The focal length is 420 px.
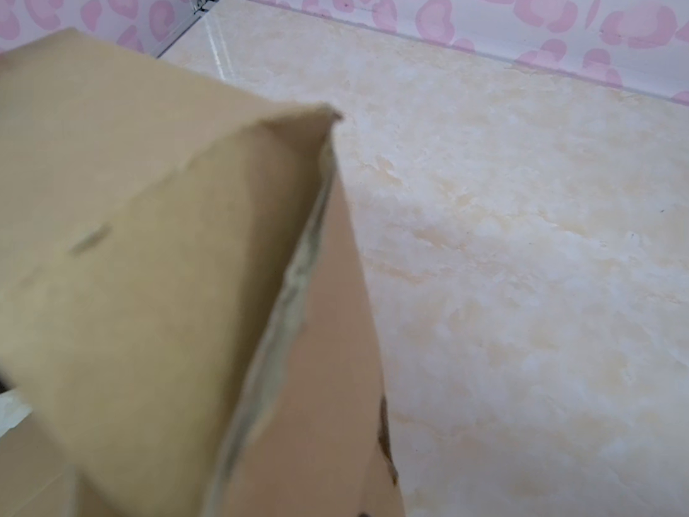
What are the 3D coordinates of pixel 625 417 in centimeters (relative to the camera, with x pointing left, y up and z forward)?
(-22.7, -12.2, 34.1)

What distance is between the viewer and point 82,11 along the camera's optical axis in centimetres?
60.6

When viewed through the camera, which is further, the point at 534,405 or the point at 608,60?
the point at 608,60

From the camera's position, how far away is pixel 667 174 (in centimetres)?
47.9

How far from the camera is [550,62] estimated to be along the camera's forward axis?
23.77 inches

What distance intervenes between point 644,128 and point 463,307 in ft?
1.056

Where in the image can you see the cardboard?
(136, 285)

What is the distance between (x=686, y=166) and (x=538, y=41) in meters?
0.236

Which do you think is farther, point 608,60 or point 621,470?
point 608,60

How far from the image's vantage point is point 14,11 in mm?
531

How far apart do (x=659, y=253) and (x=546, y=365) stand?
6.72 inches

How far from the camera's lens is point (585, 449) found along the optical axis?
32.8 cm

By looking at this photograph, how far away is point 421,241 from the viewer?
1.452 ft

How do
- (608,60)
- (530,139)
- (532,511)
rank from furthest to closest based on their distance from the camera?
(608,60) → (530,139) → (532,511)

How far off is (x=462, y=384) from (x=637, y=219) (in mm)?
258

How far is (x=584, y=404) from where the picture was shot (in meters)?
0.347

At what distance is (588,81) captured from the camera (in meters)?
0.568

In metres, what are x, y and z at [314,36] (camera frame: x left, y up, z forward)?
(0.046, 0.298, 0.648)
